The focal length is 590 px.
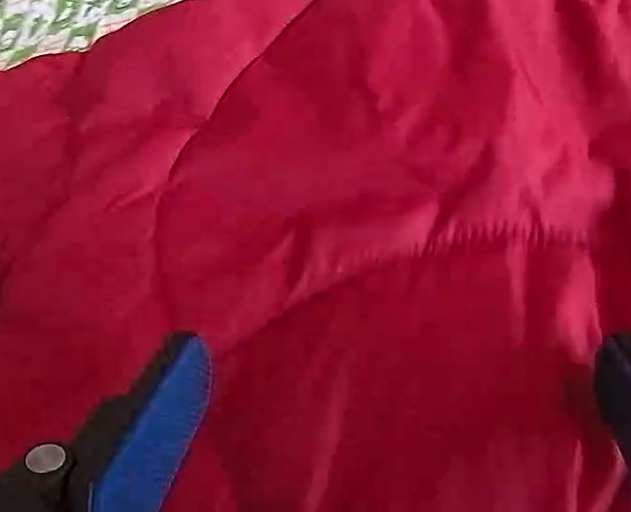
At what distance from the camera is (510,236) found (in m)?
0.14

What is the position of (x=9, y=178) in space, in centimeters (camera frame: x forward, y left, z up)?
(23.6, 13.9, 3.0)

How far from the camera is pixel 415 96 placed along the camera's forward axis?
0.515 feet

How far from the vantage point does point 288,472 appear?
0.12m

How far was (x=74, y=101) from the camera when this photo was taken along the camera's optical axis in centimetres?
25.7

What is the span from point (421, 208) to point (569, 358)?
54 millimetres

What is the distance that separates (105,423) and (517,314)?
8.7 cm

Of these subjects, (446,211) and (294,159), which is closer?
(446,211)

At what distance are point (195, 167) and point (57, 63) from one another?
16.8 centimetres

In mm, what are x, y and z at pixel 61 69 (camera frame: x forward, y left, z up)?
(286, 142, 96)

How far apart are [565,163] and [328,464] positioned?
0.09 m

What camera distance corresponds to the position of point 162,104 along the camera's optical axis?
212 millimetres

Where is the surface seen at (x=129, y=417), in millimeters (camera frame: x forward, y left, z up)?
(90, 31, -27)

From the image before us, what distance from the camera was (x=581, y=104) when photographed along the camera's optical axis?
146mm

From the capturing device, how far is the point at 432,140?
150 mm

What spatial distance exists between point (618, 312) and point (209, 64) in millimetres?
166

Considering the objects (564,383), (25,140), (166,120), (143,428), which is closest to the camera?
(143,428)

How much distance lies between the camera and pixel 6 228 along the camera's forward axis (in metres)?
0.22

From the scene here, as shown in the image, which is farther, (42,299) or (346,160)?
(42,299)

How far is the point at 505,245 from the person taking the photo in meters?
0.14

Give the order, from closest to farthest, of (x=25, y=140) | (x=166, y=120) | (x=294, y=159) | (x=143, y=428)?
(x=143, y=428) → (x=294, y=159) → (x=166, y=120) → (x=25, y=140)

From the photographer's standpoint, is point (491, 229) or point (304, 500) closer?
point (304, 500)

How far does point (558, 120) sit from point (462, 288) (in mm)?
55
